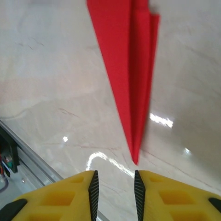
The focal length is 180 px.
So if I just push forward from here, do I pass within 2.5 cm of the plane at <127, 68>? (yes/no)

no

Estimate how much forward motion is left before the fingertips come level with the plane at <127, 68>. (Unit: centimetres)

Roughly 4.8 cm ahead of the tips.

